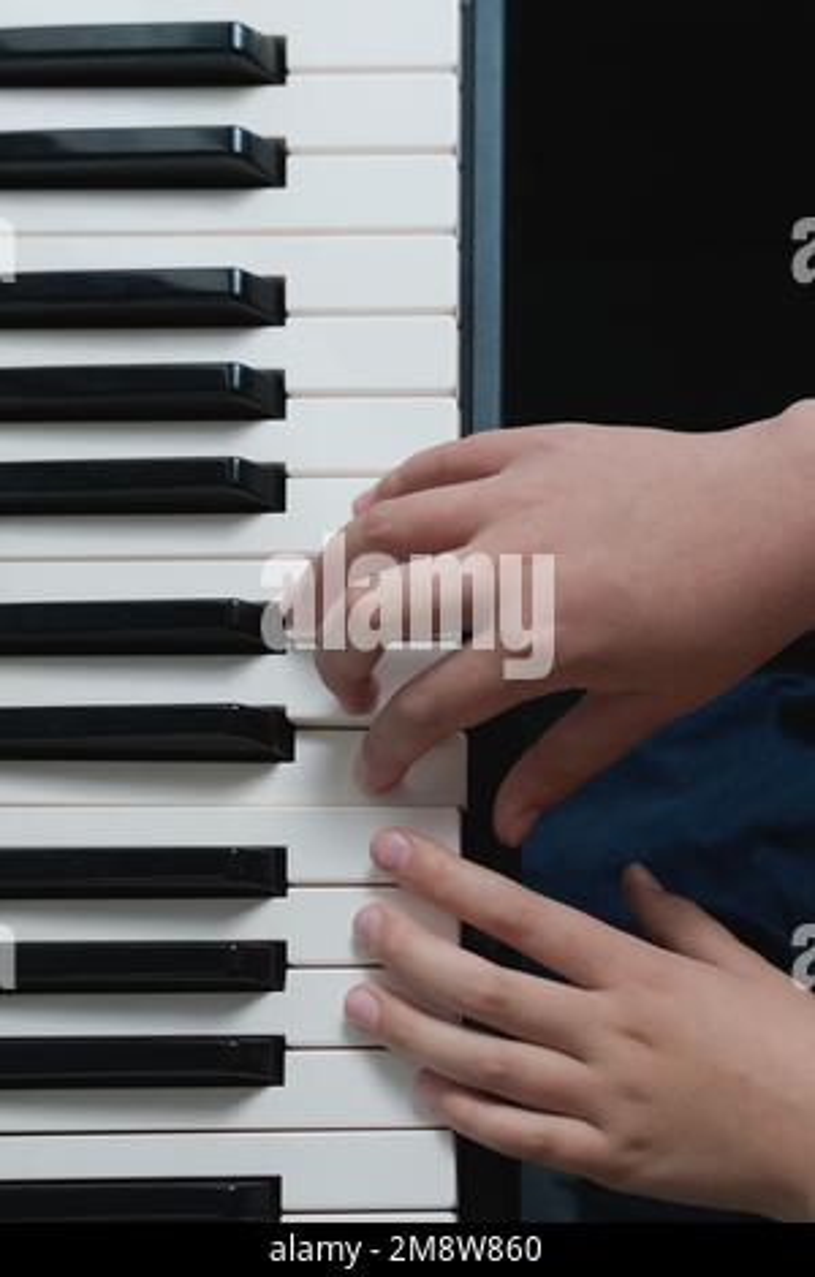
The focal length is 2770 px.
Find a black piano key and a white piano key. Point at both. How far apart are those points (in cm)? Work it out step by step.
Black piano key: at (150, 968), depth ≈ 79.4 cm
White piano key: at (283, 256), depth ≈ 81.8 cm
Gap in the image plane ≈ 21.1 cm
Depth gap = 81.8 − 79.4 = 2.4 cm
Total distance = √(gap in the image plane² + depth gap²) = √(21.1² + 2.4²) = 21.2 cm
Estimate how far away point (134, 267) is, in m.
0.818
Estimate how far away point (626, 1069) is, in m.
0.791
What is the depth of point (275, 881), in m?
0.797
